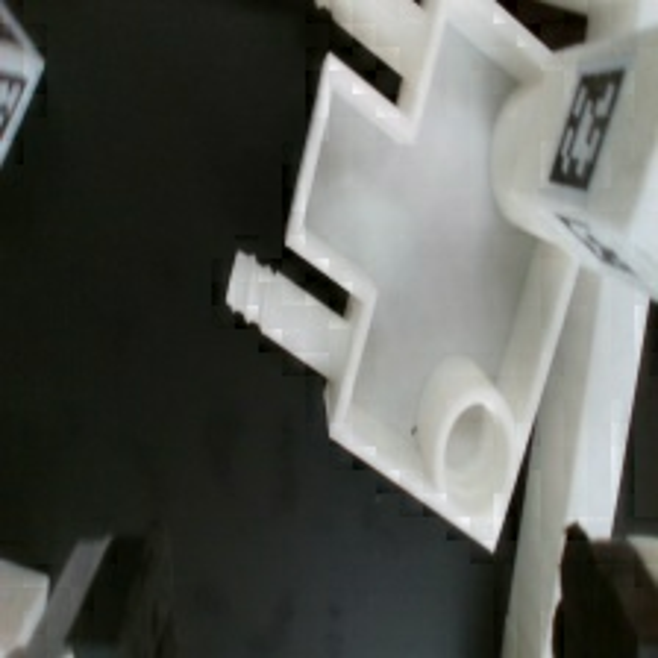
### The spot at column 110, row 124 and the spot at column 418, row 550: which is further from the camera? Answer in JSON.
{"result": "spot at column 418, row 550"}

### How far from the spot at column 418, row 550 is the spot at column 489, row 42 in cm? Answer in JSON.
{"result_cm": 12.5}

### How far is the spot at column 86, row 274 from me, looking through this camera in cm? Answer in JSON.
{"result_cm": 18.3}

